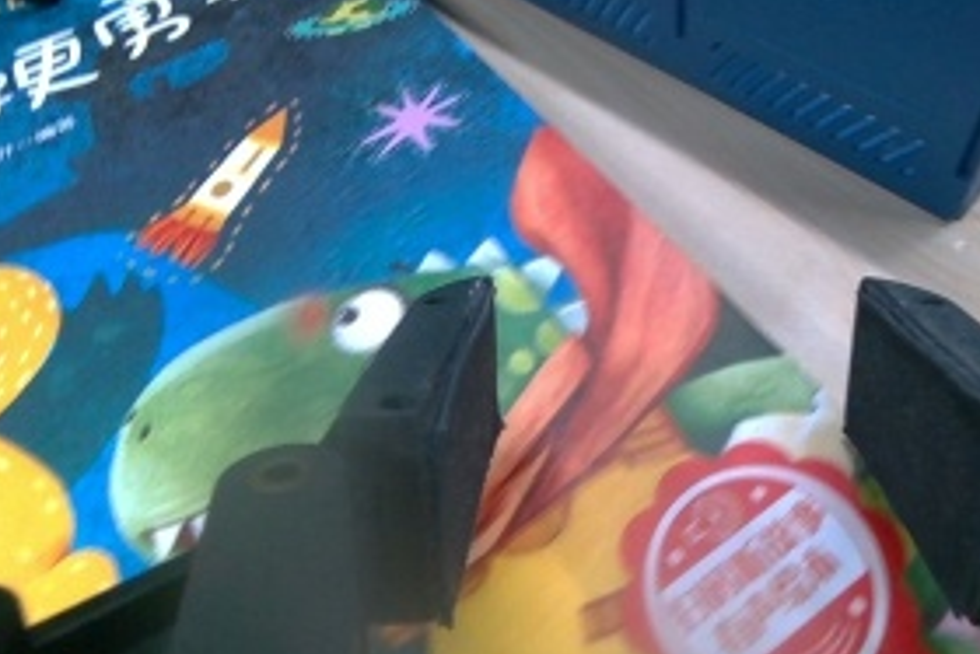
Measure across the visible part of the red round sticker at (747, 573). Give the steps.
Physical span: about 3.3 cm
Endpoints: (628, 573), (904, 573)
Span in the image = 904 - 628 = 276 px
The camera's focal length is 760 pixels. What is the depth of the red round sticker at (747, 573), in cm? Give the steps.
Depth = focal length * physical span / span in the image = 760 * 3.3 / 276 = 9.1 cm
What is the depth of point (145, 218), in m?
0.166
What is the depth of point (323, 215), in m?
0.163
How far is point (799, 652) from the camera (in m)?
0.087
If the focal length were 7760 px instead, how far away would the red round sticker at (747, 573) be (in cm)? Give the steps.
Depth = focal length * physical span / span in the image = 7760 * 3.3 / 276 = 92.8 cm
